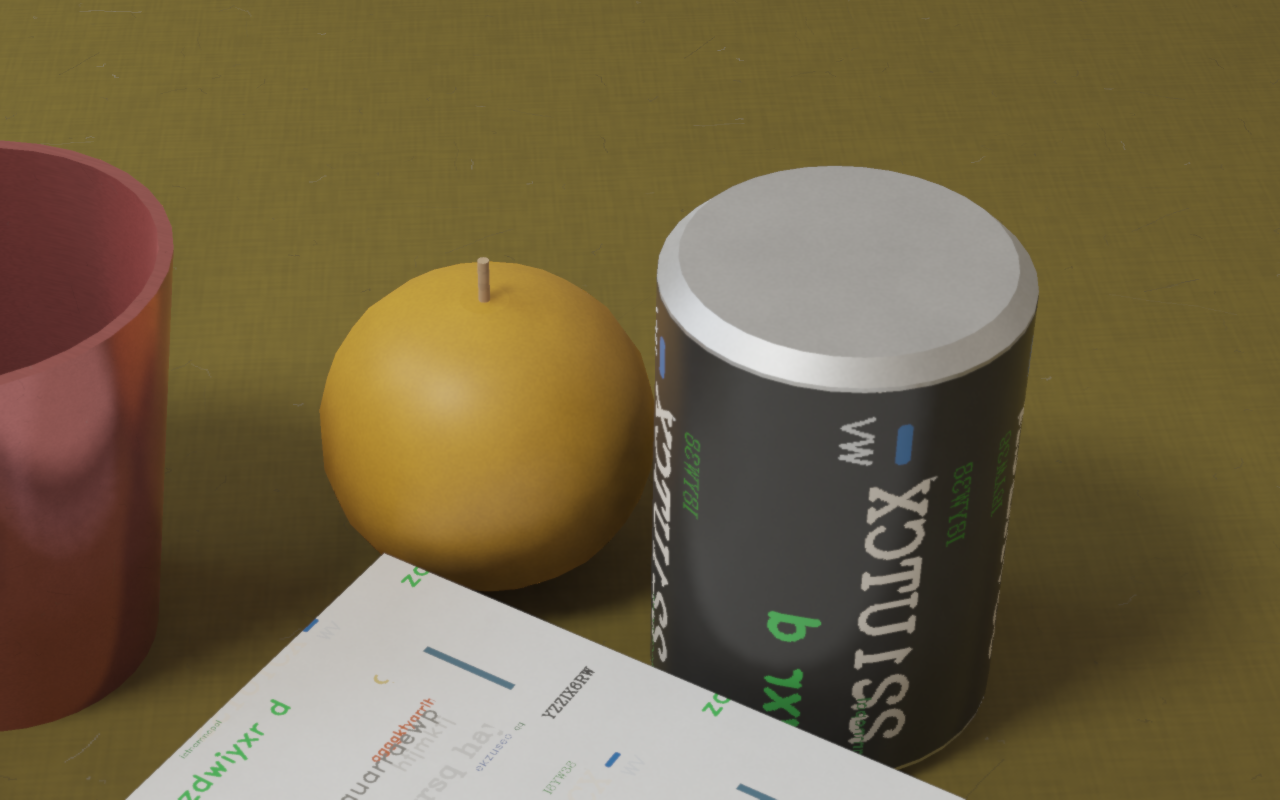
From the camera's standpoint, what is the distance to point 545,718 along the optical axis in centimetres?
49.3

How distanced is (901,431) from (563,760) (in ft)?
0.31

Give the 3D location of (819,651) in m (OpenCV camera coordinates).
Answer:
(0.036, 0.050, 0.491)

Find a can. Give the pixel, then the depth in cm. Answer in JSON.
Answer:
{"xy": [838, 452], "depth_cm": 46.0}

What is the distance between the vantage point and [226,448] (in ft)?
1.98

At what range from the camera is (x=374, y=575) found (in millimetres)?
526

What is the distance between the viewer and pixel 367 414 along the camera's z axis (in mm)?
528

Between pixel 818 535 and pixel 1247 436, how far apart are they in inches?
7.20

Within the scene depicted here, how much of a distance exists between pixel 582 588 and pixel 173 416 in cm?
12.1

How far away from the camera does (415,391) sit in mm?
523

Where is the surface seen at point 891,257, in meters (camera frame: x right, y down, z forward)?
(0.049, -0.028, 0.478)

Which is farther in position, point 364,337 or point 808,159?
point 808,159

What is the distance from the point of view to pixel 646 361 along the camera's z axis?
2.083 feet

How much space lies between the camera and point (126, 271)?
20.64 inches

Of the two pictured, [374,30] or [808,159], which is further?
[374,30]

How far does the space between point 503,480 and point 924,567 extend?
0.09m

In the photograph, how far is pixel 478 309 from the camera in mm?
532
